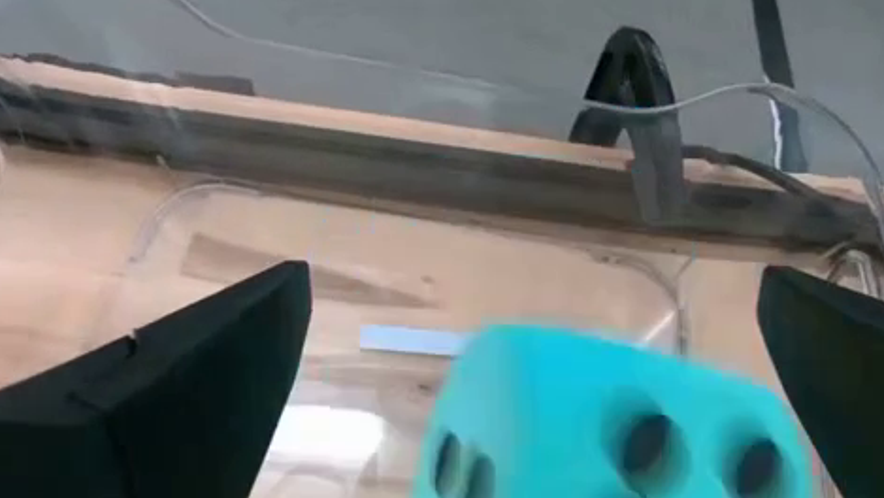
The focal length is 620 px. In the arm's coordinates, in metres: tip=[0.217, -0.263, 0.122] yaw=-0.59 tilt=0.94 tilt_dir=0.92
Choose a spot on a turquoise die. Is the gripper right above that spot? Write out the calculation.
Turquoise die: pixel (587, 429)
Spot straight below the gripper: (506, 370)
Gap right in the image ≈ 0.018 m
Gap up in the image ≈ -0.014 m
Image right, in the arm's axes = (cos(yaw), sin(yaw)) = (cos(-0.59), sin(-0.59)) = (0.831, -0.556)
Image up, in the arm's axes = (-sin(yaw), cos(yaw)) = (0.556, 0.831)
Move = gap right · image right + gap up · image up = 0.018 · (0.831, -0.556) + (-0.014) · (0.556, 0.831) = (0.007, -0.022) m
Target = tip + move = (0.217, -0.263) + (0.007, -0.022) = (0.224, -0.285) m
Length of the move = √(0.007² + (-0.022)²) = 0.023 m
Lined up (within 0.02 m)? 0.023 ≥ 0.02, so no
